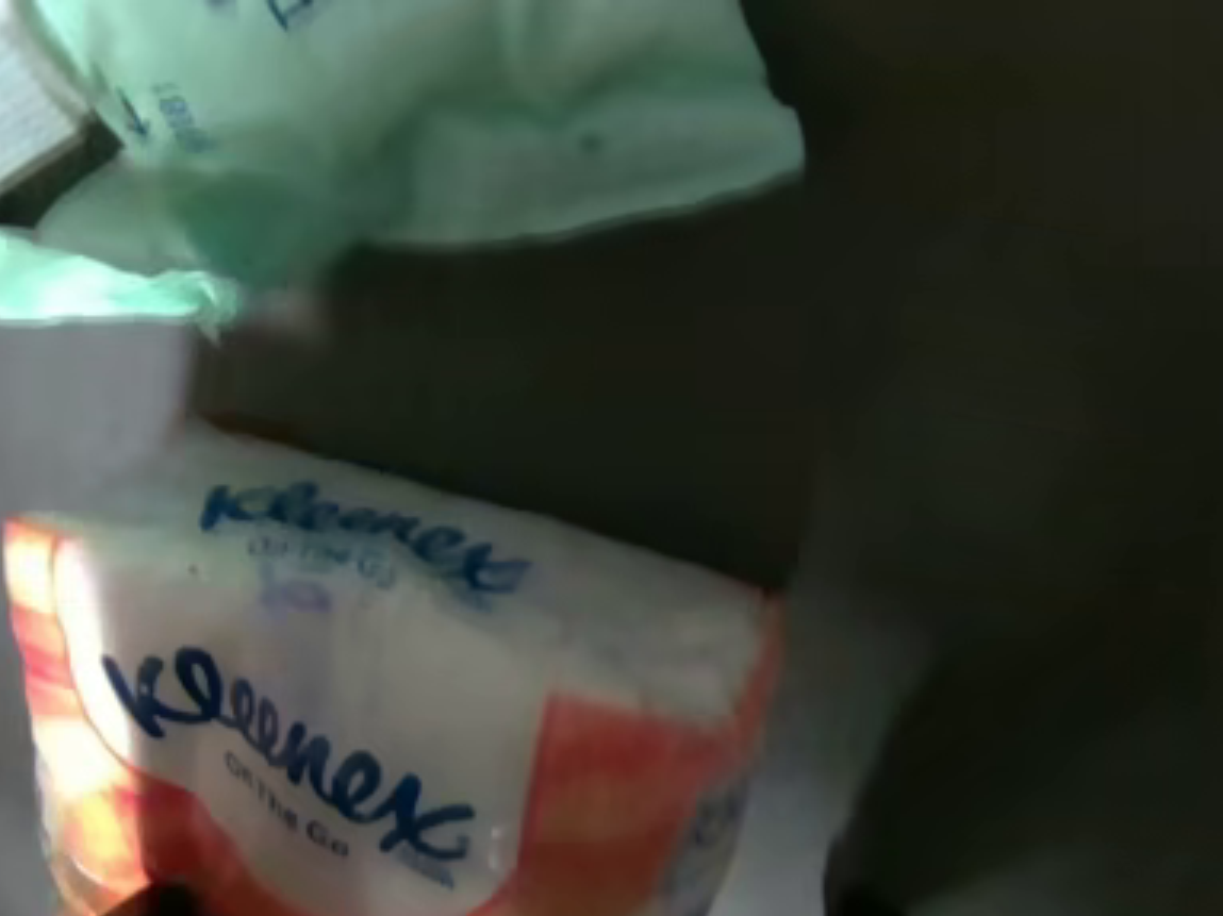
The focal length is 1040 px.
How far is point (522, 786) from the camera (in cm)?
7.1
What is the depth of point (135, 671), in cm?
7.8
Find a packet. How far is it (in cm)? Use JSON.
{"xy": [397, 700], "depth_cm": 7.2}
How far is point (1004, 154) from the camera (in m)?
0.071
